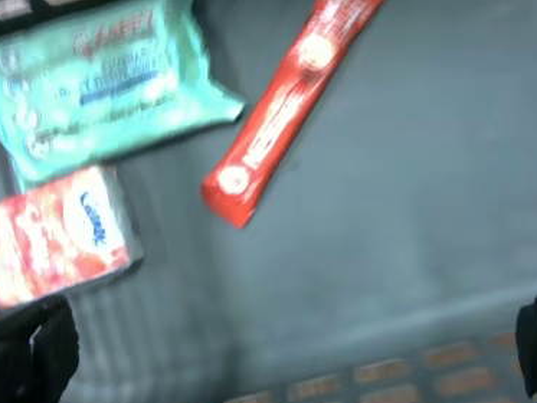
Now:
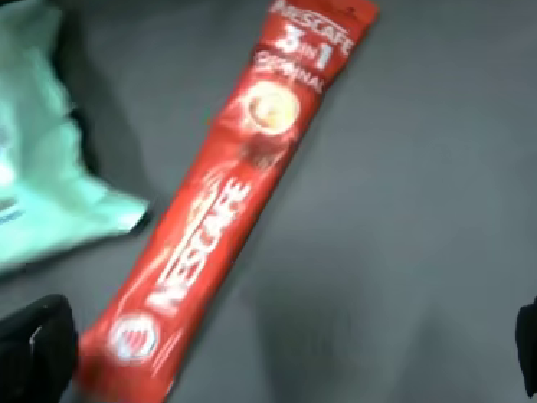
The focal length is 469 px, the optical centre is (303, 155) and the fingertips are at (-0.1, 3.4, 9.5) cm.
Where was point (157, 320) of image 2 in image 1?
[248, 170]
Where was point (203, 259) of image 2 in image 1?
[274, 138]
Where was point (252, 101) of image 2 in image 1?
[306, 47]
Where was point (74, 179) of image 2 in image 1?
[206, 87]
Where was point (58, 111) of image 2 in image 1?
[197, 48]
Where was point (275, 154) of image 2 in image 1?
[319, 78]
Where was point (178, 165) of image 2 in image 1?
[261, 83]
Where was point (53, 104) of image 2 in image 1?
[195, 44]
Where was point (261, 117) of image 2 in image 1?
[311, 57]
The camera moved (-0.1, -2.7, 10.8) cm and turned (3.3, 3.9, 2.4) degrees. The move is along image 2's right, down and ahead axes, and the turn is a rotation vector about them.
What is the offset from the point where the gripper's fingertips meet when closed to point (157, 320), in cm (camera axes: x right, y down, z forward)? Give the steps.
Match in image 1: (248, 170)
Lens distortion: small
Corrected for the turn = (248, 170) rotated by (-3.3, -3.9, -2.4) degrees = (216, 200)
Parallax in y = 200 - 320 = -120 px
Pixels from centre = 200 - 155 = 45 px
Depth = (focal length · move down - pixels from centre · move ahead) / parallax = (469 · (-2.7) - 45 · 10.8) / (-120) = (-1266.3 - 486) / (-120) = -1752.3 / (-120) = 14.6 cm
Right of the camera = (x - centre x) · depth / focal length = (157 - 303) · 14.6 / 469 = -4.5 cm
Down from the camera = (y - centre y) · depth / focal length = (320 - 155) · 14.6 / 469 = 5.1 cm
From the fingertips = (right, down, depth) - fingertips = (-4.5, 5.1, 14.6) - (-0.1, 3.4, 9.5) = (-4.4, 1.7, 5.1) cm
Is that point where the fingertips would close? no
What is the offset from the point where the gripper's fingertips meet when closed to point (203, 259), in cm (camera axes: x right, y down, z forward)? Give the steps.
Match in image 1: (274, 138)
Lens distortion: small
Corrected for the turn = (274, 138) rotated by (-3.3, -3.9, -2.4) degrees = (242, 167)
Parallax in y = 167 - 259 = -92 px
Pixels from centre = 167 - 155 = 12 px
Depth = (focal length · move down - pixels from centre · move ahead) / parallax = (469 · (-2.7) - 12 · 10.8) / (-92) = (-1266.3 - 129.6) / (-92) = -1395.9 / (-92) = 15.2 cm
Right of the camera = (x - centre x) · depth / focal length = (203 - 303) · 15.2 / 469 = -3.2 cm
Down from the camera = (y - centre y) · depth / focal length = (259 - 155) · 15.2 / 469 = 3.4 cm
From the fingertips = (right, down, depth) - fingertips = (-3.2, 3.4, 15.2) - (-0.1, 3.4, 9.5) = (-3.1, 0.0, 5.7) cm
Is that point where the fingertips would close? no
